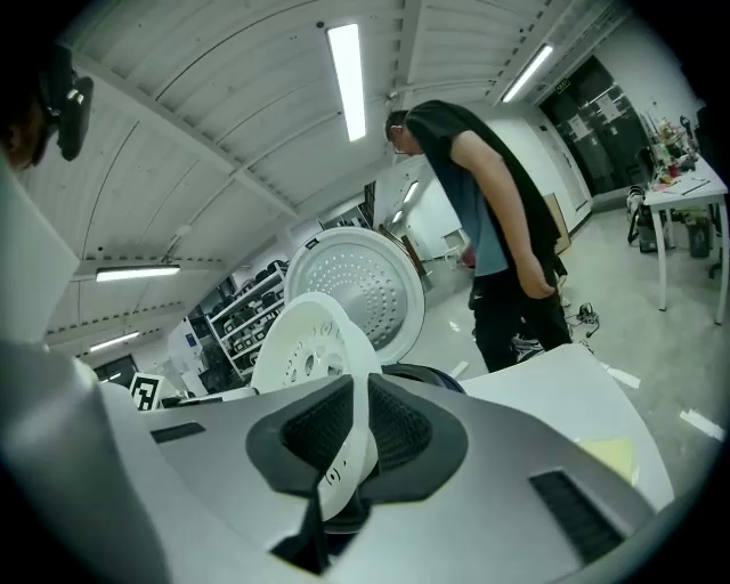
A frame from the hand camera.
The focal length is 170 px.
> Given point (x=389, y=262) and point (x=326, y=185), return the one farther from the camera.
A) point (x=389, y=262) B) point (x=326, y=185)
B
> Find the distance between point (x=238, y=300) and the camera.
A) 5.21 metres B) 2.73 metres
B
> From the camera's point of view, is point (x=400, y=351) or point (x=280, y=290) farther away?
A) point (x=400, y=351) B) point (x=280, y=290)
B
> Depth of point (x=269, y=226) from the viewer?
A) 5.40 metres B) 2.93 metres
B
